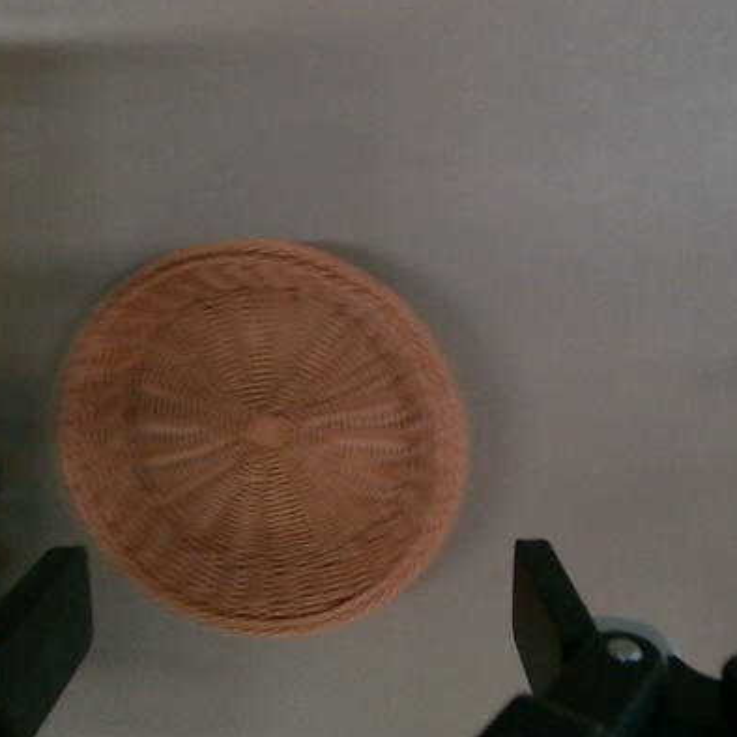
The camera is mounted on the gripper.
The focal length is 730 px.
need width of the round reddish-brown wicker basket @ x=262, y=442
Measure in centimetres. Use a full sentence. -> The round reddish-brown wicker basket @ x=262, y=442 measures 29.0 centimetres across.
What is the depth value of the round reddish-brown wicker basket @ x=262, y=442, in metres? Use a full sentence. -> The distance between the lens and the round reddish-brown wicker basket @ x=262, y=442 is 0.551 metres.
